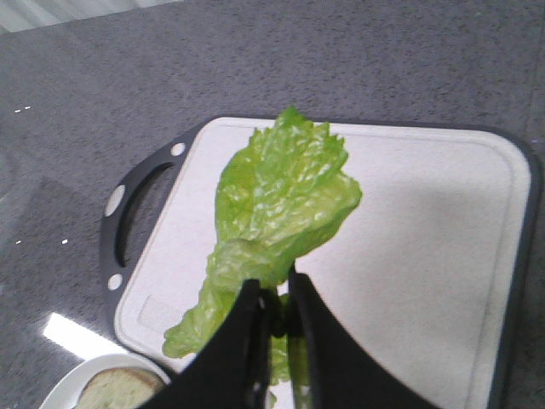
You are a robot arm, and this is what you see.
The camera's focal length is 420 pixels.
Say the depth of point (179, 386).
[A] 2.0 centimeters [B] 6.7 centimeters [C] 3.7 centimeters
[B]
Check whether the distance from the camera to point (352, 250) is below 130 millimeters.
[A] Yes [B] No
[B]
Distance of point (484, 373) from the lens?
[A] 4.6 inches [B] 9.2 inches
[B]
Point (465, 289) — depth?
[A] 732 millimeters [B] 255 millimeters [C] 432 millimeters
[B]
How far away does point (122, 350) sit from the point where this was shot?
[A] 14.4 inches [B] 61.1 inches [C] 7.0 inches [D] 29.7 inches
[A]
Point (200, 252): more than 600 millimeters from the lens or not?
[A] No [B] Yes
[A]
